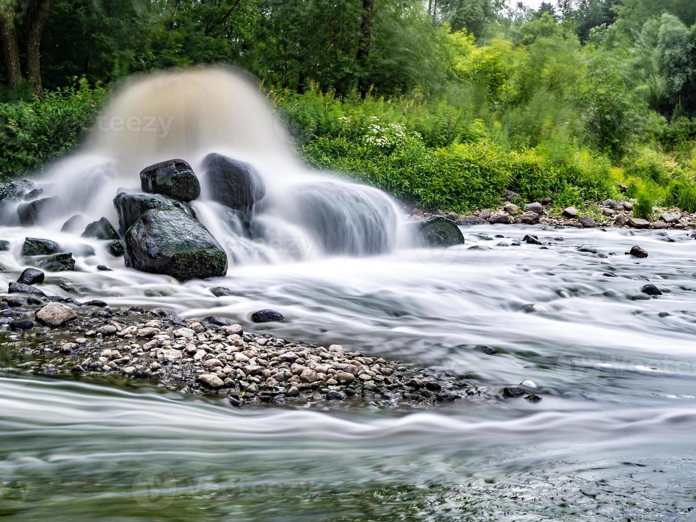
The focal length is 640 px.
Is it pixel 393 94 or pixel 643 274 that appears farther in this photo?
pixel 393 94

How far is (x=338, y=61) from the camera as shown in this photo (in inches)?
789

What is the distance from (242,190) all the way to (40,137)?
759 cm

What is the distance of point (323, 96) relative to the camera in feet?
63.1

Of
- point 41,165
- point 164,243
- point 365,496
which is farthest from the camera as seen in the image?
point 41,165

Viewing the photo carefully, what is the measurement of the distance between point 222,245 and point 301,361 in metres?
4.24

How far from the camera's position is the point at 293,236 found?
935 centimetres

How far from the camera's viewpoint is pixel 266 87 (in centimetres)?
1985

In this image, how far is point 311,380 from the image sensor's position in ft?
13.7

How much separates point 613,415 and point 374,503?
1.92 metres

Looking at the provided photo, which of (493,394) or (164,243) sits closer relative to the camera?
(493,394)

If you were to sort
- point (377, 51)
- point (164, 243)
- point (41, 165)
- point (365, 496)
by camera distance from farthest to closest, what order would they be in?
point (377, 51) > point (41, 165) > point (164, 243) > point (365, 496)

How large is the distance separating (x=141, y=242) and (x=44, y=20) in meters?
14.1

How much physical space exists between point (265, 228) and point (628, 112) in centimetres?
1859

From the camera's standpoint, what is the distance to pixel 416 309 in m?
6.55

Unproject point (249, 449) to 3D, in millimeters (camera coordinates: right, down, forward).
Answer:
(-496, 951, 3211)

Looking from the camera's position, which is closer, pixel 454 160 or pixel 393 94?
pixel 454 160

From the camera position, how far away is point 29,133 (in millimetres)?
14434

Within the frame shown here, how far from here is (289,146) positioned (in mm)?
14464

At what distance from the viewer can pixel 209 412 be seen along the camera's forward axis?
367 cm

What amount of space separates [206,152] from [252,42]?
1140cm

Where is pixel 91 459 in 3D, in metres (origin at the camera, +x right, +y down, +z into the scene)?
(-1.20, 0.93, 2.96)

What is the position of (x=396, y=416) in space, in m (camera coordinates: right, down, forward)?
(0.28, 0.90, 3.70)
